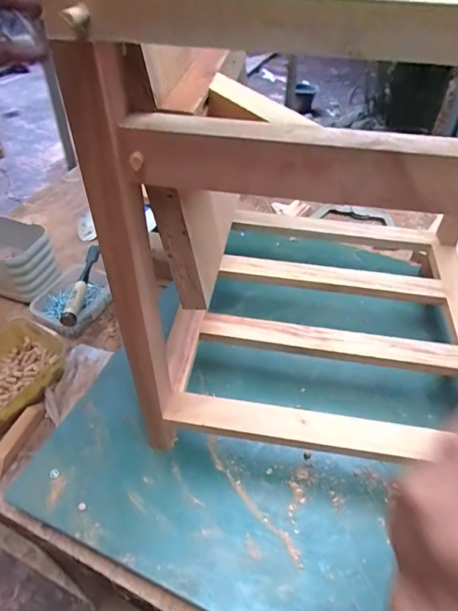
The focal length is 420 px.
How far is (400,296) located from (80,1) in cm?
58.7

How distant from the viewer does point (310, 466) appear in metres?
0.547

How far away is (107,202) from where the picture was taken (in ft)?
0.947

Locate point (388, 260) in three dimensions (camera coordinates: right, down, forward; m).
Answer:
(0.340, -0.097, 0.904)

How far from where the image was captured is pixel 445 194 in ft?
0.854

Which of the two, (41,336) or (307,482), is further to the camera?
(41,336)

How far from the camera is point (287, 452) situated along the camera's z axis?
1.835 ft

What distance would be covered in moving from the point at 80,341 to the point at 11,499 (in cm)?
28.1

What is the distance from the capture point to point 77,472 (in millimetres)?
542

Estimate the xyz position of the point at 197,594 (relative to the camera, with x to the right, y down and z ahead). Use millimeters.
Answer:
(-34, 310, 454)

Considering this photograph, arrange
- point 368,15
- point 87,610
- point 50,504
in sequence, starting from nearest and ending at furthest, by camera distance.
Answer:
point 368,15
point 50,504
point 87,610

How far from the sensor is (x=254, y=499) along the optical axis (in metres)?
0.524

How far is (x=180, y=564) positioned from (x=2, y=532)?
92.1 centimetres

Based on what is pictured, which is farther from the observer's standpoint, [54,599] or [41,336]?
[54,599]

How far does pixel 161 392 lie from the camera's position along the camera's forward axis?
19.51 inches

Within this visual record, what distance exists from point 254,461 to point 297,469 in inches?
2.21

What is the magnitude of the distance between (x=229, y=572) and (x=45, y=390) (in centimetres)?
36.9

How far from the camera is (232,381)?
63.0cm

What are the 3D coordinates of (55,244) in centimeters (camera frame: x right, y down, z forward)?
(-35.7, -12.5, 87.0)

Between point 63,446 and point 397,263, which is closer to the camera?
point 63,446

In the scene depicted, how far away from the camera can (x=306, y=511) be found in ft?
1.678

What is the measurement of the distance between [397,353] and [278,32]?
0.452 meters

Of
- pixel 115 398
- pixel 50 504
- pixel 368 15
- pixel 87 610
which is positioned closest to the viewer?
pixel 368 15
